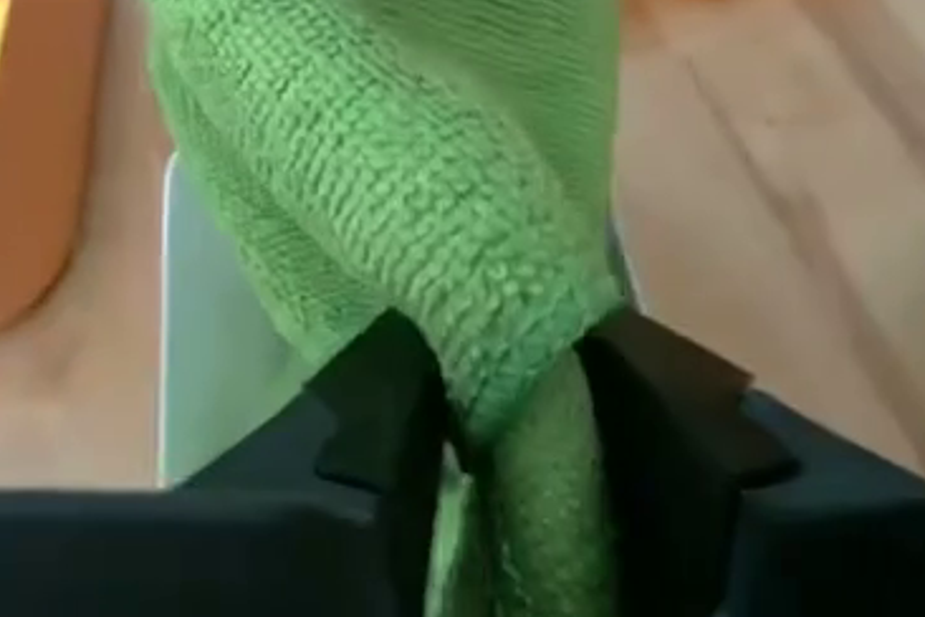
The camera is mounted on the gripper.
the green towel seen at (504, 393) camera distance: 0.085 metres
